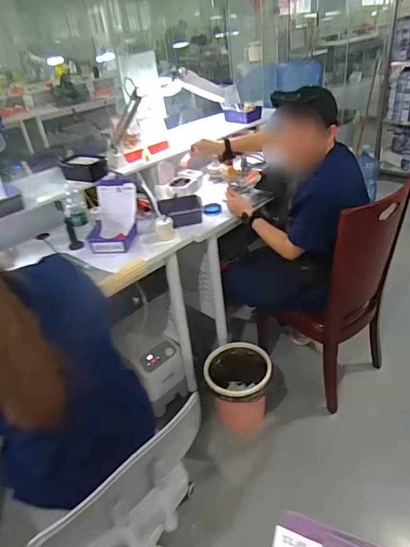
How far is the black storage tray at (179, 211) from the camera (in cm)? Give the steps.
Edge pixels: (160, 213), (202, 206)
True size ≈ 17.1 cm
Apparent size = √((202 − 160)² + (213 − 206)²) = 43 px
Focal length ≈ 400 px
Distance from the camera = focal length × true size / apparent size = 400 × 17.1 / 43 = 159.1 cm
